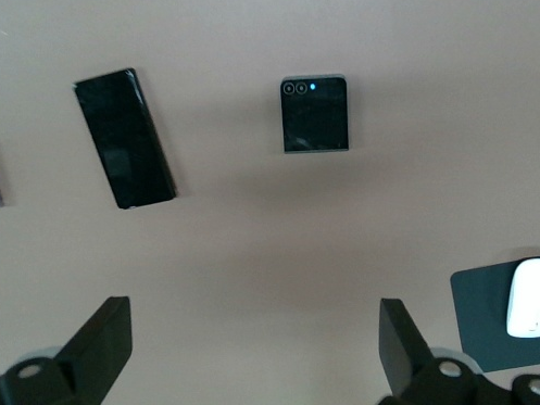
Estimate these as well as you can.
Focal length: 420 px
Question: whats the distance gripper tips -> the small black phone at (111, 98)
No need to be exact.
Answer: Close to 37 cm.

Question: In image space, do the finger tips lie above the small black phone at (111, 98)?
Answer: No.

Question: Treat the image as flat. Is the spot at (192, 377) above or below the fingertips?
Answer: In the image, the spot at (192, 377) is below the fingertips.

